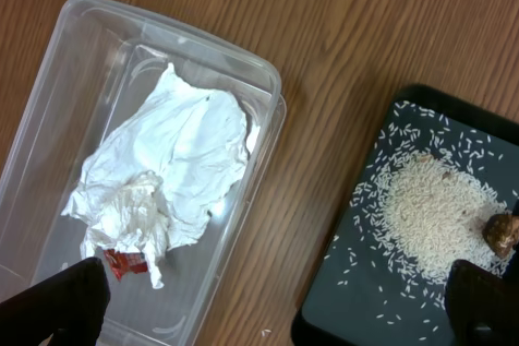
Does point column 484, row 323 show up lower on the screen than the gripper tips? Yes.
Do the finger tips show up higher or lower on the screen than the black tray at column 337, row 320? In the image, the finger tips appear higher than the black tray at column 337, row 320.
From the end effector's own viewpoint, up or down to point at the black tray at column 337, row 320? Looks like down.
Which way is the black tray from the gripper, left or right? Pretty sure it's right.
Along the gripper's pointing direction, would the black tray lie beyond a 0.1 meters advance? Yes
